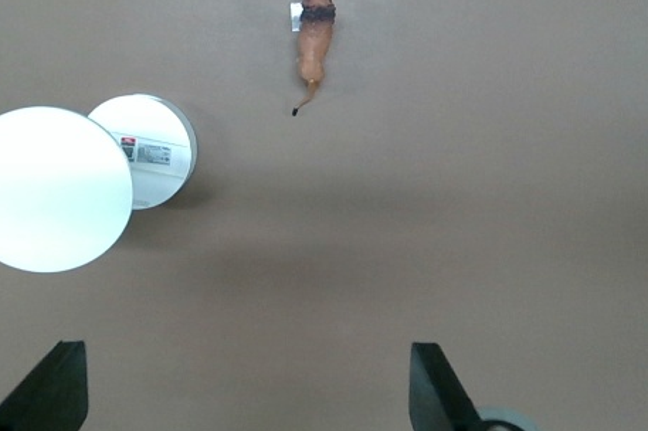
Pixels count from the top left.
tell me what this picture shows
a plain brownish surface with two round white objects on the left, a tan animal figurine with a dark-tipped tail cut off at the top edge, and dark gripper fingers at the bottom.
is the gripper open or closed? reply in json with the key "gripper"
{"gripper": "open"}
Along the hand's own axes, what displacement gets it to the lion statue at pixel (x=316, y=47)? Answer in a sentence.
Using the gripper's own axes, the move from the fingertips to the lion statue at pixel (x=316, y=47) is 4.0 cm right, 12.6 cm up and 37.7 cm forward.
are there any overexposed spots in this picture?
yes, the round white surface on the left is so bright it looks washed out.
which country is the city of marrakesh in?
morocco
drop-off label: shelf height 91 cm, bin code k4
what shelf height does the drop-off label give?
91 cm
